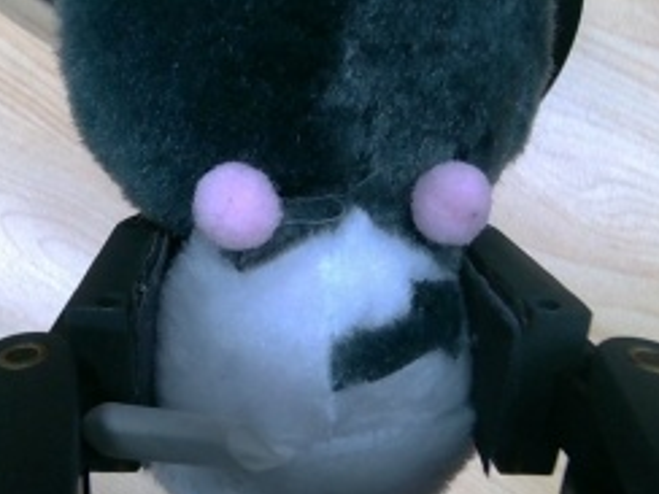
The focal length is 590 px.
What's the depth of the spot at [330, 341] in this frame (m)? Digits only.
0.077

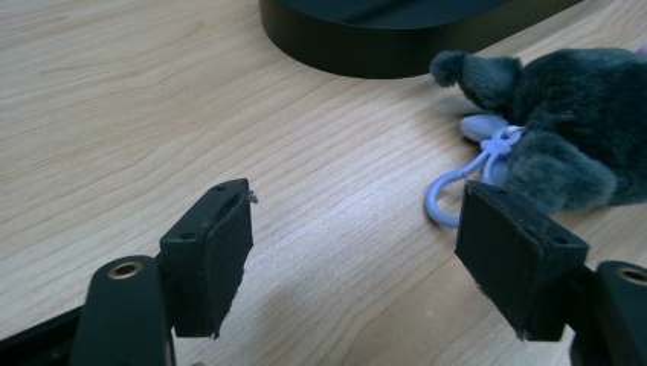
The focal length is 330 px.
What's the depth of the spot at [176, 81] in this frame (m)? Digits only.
0.189

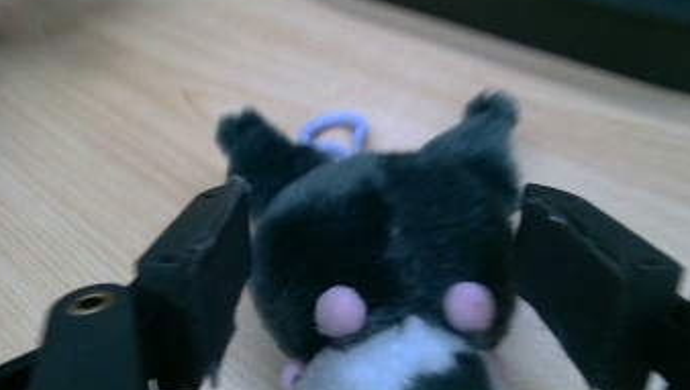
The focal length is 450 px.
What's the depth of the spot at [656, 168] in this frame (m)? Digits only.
0.150

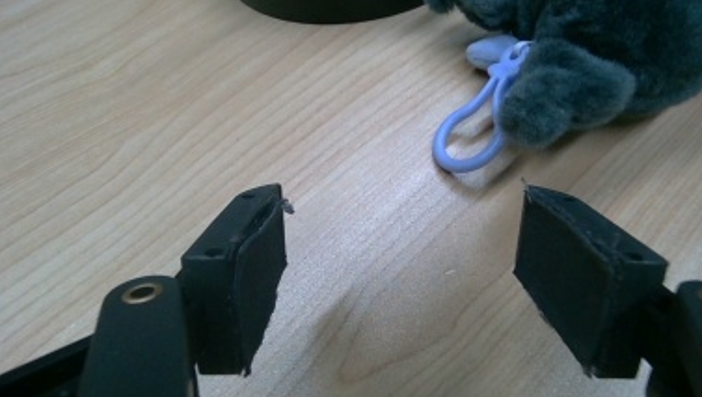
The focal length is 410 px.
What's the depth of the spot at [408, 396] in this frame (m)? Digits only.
0.110

